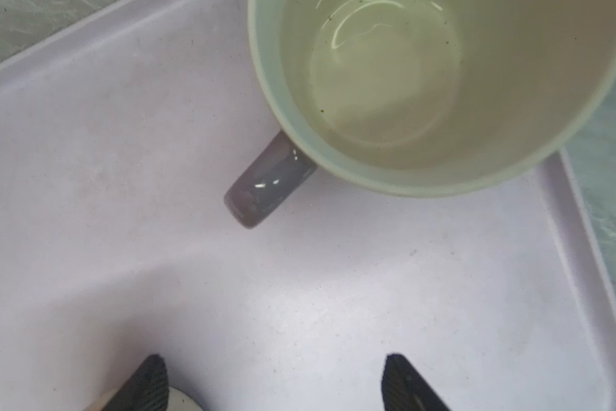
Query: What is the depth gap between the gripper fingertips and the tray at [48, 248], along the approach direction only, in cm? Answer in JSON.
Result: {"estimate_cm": 10}
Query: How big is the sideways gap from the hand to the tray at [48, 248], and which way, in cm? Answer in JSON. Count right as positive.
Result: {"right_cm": -13}
